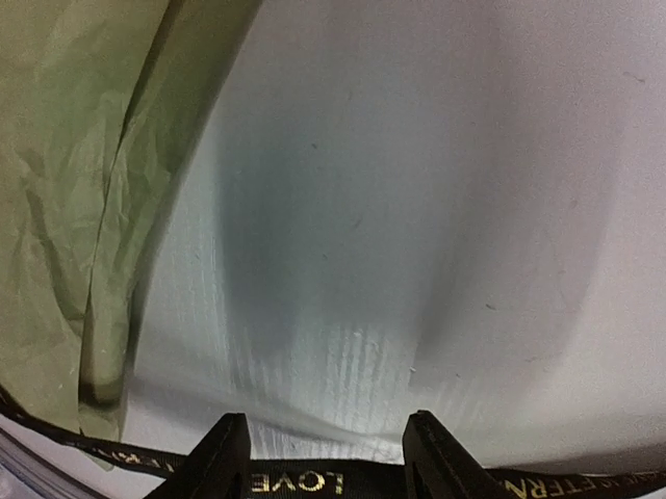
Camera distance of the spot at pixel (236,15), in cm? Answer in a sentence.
From the viewpoint of this photo, the spot at pixel (236,15) is 7.7 centimetres away.
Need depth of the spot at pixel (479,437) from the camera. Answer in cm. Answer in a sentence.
The estimated depth of the spot at pixel (479,437) from the camera is 11.0 centimetres.
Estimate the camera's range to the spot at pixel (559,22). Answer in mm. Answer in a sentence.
The range from the camera to the spot at pixel (559,22) is 64 millimetres.
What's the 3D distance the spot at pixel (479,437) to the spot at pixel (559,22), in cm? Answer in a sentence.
Going straight from the spot at pixel (479,437) to the spot at pixel (559,22) covers 13.3 centimetres.
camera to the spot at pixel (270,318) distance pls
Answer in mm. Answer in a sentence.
Seen from the camera, the spot at pixel (270,318) lies at a depth of 106 millimetres.
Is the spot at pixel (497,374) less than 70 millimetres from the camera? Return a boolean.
False
